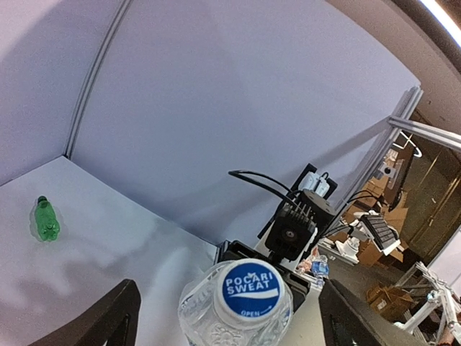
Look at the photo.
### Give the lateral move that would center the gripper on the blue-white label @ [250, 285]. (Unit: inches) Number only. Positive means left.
-0.3

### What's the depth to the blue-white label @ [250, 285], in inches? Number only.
3.7

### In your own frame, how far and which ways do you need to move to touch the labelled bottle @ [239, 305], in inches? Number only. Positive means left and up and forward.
[-0.2, 0.0, -0.2]

